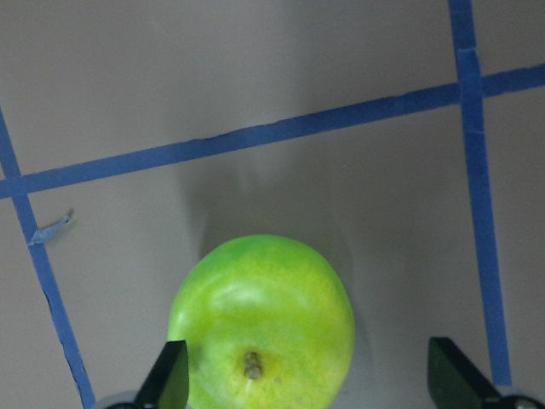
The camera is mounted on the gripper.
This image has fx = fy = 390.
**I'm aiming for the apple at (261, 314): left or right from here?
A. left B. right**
A

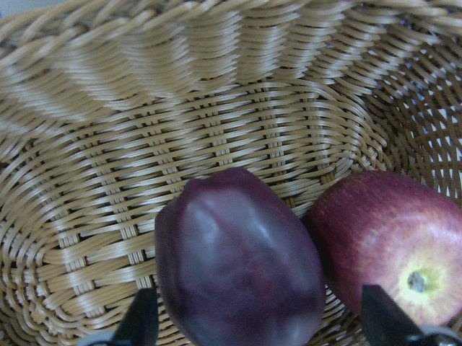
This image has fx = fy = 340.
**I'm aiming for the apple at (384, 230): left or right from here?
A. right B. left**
A

